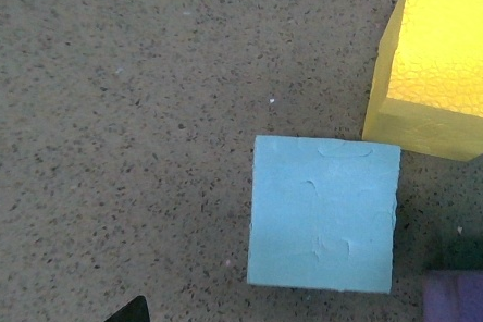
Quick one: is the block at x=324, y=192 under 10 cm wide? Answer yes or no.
Yes
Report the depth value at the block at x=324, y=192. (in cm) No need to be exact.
16 cm
